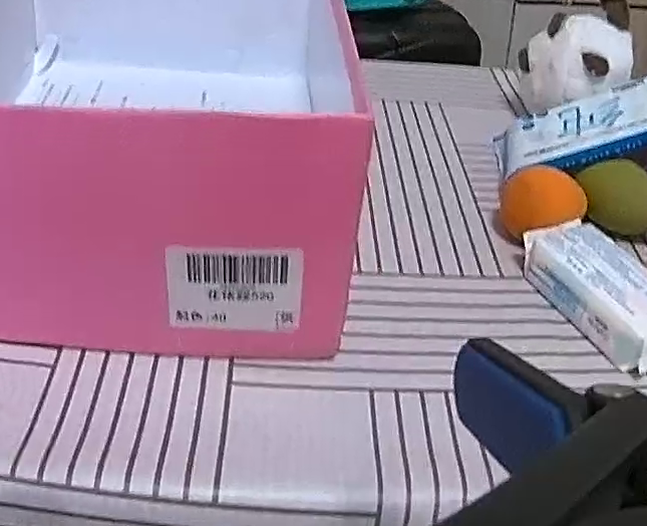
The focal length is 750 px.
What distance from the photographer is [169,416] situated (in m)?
0.274

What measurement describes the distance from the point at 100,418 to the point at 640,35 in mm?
1338

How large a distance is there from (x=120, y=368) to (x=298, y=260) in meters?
0.086

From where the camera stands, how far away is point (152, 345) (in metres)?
0.295

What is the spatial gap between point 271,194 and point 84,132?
6.6 centimetres

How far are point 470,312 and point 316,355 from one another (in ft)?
0.264

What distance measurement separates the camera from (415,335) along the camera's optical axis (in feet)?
1.065

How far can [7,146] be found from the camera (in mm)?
235

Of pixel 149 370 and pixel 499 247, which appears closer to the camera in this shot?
pixel 149 370

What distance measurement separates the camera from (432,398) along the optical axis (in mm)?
295

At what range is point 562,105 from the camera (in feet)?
1.467

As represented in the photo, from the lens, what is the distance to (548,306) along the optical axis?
346 millimetres

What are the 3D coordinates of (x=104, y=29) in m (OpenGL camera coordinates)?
(-0.152, 0.164, -0.492)

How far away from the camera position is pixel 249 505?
9.72 inches

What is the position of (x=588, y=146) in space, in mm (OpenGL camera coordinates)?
(147, 60, -390)

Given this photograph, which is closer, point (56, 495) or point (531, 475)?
point (531, 475)

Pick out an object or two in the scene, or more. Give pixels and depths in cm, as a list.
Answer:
- pink box [99,223]: 25.6 cm

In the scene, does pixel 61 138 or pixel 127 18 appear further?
pixel 127 18
